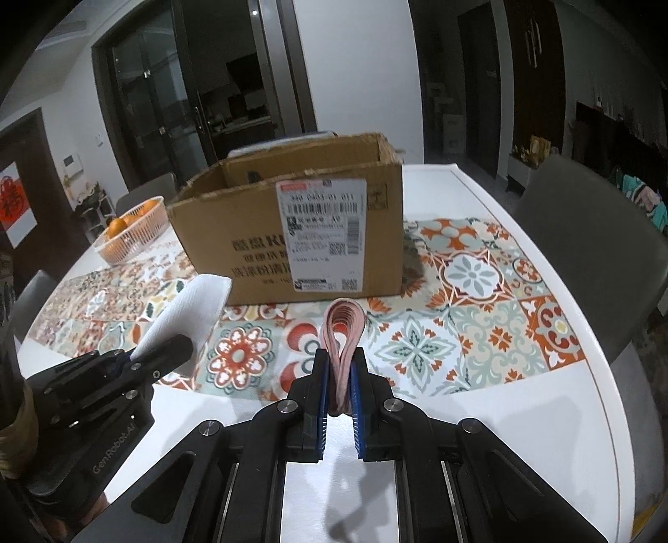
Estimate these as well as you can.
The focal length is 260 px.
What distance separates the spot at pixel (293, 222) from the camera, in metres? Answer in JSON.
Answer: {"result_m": 0.217}
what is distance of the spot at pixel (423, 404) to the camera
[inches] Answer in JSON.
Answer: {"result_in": 7.4}
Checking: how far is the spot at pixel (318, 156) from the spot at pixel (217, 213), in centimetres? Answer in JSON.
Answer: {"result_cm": 16.1}
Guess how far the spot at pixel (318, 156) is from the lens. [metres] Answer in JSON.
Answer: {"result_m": 0.301}
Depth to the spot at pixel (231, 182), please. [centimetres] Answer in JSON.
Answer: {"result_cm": 32.8}
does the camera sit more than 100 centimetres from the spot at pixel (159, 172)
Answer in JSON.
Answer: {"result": true}
